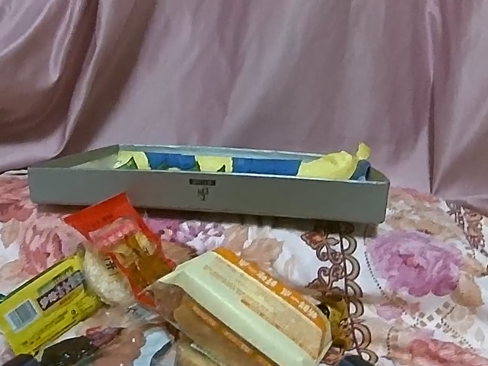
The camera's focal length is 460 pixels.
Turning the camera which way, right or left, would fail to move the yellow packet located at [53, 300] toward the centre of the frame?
Right.

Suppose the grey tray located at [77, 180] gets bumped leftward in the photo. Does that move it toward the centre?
No.

